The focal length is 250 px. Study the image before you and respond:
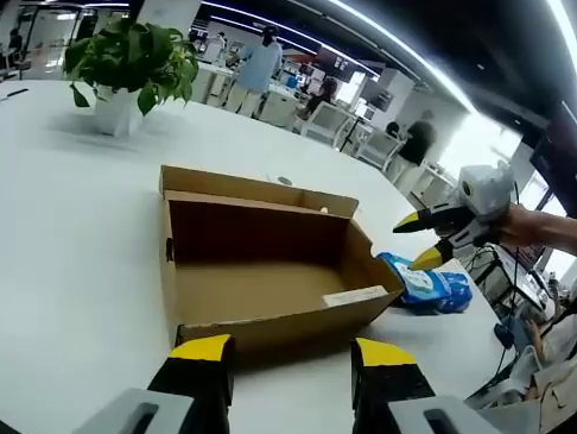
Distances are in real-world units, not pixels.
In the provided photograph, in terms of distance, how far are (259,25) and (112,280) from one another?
637.7cm

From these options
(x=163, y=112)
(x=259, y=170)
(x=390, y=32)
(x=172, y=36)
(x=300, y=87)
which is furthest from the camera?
(x=300, y=87)

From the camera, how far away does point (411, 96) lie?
5108 mm

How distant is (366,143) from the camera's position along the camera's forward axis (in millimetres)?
3071

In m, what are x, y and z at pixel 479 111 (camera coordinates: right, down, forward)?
(3.835, -2.186, 3.641)

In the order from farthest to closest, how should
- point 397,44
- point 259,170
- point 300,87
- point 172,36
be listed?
point 300,87 > point 397,44 > point 259,170 > point 172,36

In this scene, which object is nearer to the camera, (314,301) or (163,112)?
(314,301)

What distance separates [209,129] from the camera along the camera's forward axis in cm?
75.2

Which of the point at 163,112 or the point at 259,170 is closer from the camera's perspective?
the point at 259,170

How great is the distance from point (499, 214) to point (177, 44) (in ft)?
2.39

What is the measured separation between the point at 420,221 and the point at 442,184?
13.990ft

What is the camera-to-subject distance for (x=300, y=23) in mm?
4483

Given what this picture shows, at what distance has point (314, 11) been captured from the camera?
11.846 feet

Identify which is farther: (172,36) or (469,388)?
(172,36)

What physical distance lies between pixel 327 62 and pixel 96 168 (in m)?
3.17

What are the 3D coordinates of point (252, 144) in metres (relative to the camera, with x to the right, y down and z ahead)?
(-0.117, -0.234, 0.782)

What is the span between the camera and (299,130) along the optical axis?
8.849 feet

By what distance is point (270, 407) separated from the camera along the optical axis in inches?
7.75

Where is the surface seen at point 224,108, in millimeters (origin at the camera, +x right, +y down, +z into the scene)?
(-743, -1261, 2665)

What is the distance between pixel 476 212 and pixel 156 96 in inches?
24.34

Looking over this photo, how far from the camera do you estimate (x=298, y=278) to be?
0.37 meters

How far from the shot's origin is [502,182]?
0.770 feet

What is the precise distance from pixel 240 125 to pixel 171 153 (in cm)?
44.7
